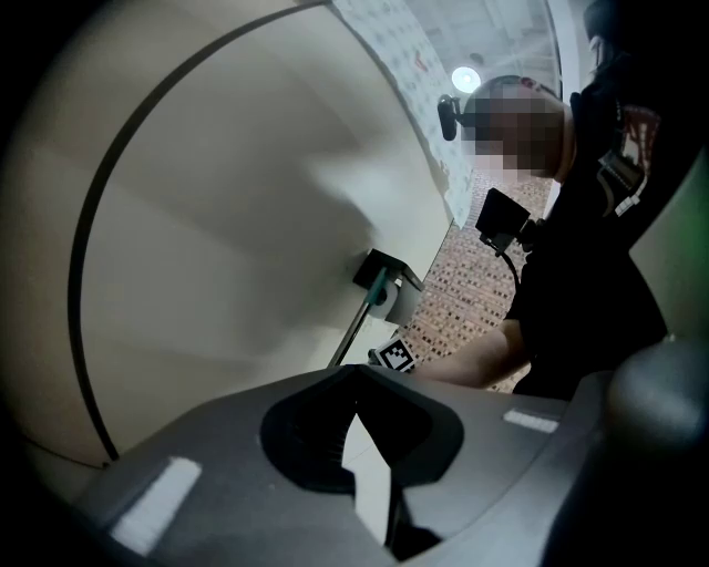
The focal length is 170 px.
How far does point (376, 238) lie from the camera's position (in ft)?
1.326

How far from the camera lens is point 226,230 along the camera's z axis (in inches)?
7.76

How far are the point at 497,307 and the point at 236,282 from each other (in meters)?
2.292

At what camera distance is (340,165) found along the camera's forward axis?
27.2 centimetres

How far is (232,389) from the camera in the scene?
27.6cm

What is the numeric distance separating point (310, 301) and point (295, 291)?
46 millimetres

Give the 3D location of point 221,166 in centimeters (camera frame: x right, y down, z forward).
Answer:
(-18.1, -15.6, 16.0)

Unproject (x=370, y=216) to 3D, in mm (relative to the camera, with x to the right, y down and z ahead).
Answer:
(35, -151, 365)

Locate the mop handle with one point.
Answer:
(351, 330)

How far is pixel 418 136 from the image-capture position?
1.197 ft

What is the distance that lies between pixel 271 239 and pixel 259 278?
0.221ft

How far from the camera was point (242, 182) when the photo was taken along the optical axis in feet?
0.614

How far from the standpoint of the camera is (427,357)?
1.870 metres

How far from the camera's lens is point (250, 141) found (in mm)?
170

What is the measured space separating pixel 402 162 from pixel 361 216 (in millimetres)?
199

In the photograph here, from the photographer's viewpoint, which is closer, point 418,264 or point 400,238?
point 400,238

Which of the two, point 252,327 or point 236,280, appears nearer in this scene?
point 236,280

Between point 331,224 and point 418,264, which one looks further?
point 418,264
